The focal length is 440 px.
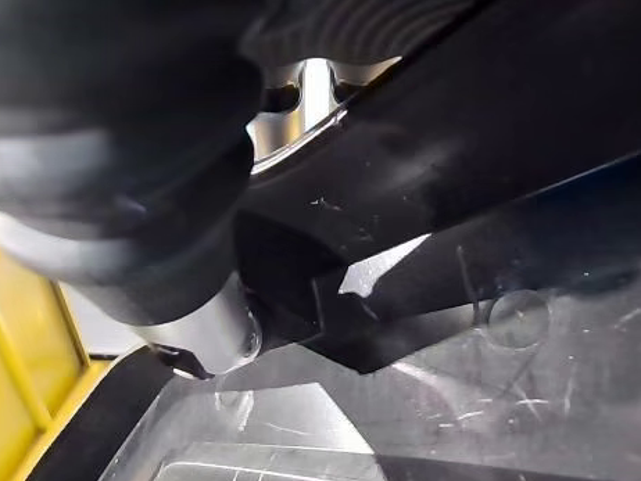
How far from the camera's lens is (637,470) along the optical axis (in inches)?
3.41

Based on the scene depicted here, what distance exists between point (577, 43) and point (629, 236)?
4.5 centimetres

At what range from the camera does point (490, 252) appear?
0.107 m

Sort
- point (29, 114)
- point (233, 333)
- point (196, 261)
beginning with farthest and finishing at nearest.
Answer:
1. point (233, 333)
2. point (196, 261)
3. point (29, 114)

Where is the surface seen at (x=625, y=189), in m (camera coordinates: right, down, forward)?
(0.062, -0.010, 0.090)

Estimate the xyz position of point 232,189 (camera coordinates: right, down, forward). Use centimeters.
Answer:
(-1.2, -0.7, 6.1)

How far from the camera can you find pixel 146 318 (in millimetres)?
72

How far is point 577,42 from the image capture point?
0.075 metres

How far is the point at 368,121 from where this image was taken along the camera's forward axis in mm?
78

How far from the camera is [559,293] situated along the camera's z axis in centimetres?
10.5

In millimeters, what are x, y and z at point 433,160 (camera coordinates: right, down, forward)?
(22, -16, 86)

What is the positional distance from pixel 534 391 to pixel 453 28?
0.282 ft

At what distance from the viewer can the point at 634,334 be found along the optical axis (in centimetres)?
9.8

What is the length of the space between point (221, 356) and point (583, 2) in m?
0.088

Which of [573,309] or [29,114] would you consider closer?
[29,114]

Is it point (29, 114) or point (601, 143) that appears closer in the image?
point (29, 114)

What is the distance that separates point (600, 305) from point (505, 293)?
2.1 cm

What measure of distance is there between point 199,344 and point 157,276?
2.4cm

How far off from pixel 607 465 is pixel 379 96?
91mm

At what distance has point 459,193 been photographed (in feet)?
0.295

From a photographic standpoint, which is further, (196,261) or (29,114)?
(196,261)

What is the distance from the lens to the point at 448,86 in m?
0.076

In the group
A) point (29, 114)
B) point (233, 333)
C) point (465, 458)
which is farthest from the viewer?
point (465, 458)
